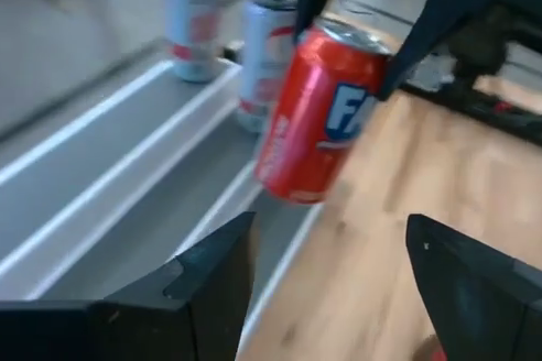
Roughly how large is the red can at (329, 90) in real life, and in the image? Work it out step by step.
Real span ≈ 12.4 cm
Opposite edges: (288, 200), (353, 27)
Span in the image = √((353 - 288)² + (200 - 27)²) = 185 px
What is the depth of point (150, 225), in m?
0.324
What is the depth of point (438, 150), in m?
0.568
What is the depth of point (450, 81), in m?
0.636
